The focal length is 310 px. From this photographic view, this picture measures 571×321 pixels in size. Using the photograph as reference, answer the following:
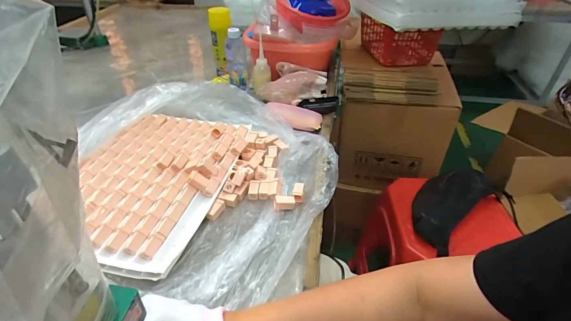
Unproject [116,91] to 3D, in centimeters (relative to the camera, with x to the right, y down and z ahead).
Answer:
(-54.2, -22.1, 101.9)

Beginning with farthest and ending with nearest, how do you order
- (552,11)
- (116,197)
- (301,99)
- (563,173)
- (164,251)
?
1. (552,11)
2. (563,173)
3. (301,99)
4. (116,197)
5. (164,251)

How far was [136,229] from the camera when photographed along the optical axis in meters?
0.50

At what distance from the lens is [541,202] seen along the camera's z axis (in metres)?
1.06

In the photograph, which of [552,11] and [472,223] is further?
[552,11]

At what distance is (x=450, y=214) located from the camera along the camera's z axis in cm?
69.9

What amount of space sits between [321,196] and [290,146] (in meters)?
0.17

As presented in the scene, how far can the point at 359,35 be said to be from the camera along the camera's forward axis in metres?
1.00

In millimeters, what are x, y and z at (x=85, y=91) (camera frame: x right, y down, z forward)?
(-593, -204, 939)

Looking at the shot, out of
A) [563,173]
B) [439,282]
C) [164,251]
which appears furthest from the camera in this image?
[563,173]

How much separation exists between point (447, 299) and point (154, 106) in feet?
2.03

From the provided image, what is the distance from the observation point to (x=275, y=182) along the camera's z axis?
591 mm

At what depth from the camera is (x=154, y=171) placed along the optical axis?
23.73 inches

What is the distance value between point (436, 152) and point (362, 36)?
0.44 m

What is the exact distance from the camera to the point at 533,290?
241mm

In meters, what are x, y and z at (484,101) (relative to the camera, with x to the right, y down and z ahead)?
(1.200, -0.355, 1.883)

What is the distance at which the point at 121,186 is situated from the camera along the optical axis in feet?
1.87

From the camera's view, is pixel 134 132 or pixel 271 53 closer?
pixel 134 132

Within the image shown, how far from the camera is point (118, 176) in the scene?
1.949 ft

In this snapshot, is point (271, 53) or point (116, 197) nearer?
point (116, 197)

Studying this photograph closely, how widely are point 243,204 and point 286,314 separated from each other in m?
0.28

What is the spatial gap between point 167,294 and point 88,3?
1229mm

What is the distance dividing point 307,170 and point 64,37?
1193 millimetres
